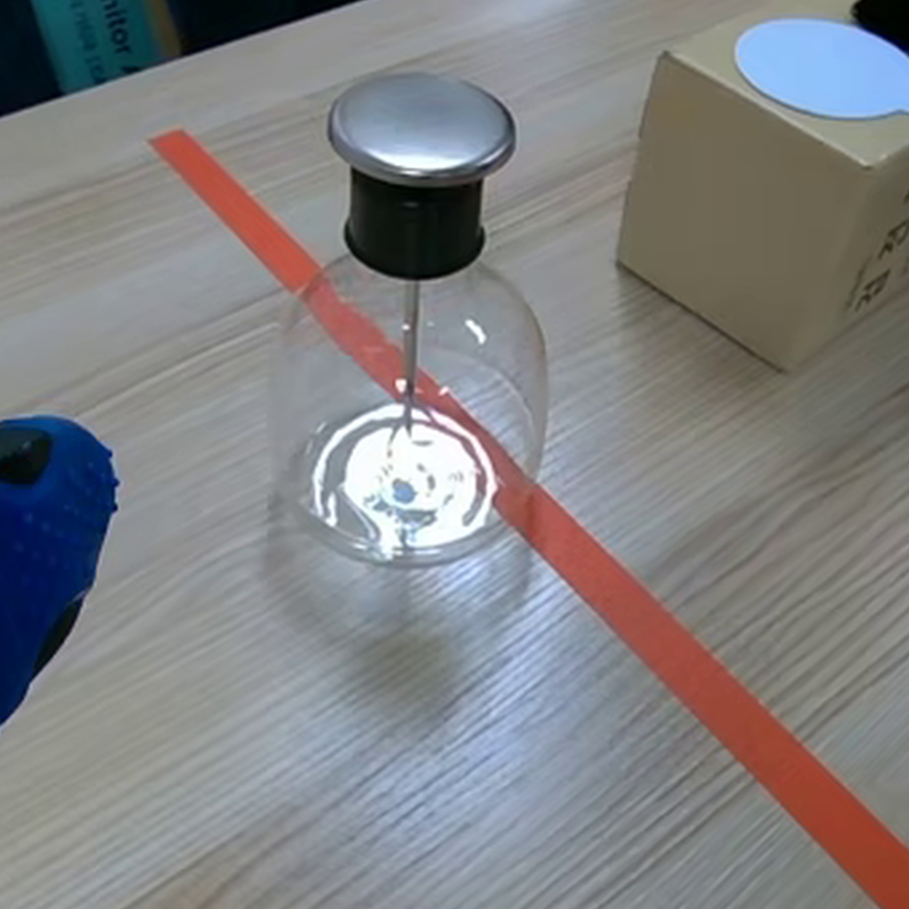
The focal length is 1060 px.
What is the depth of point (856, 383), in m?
0.423
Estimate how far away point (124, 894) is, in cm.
28.9
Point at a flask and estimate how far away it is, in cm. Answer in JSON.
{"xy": [394, 453], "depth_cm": 33.1}
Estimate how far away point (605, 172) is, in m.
0.509
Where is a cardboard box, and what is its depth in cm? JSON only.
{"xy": [773, 217], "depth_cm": 39.6}
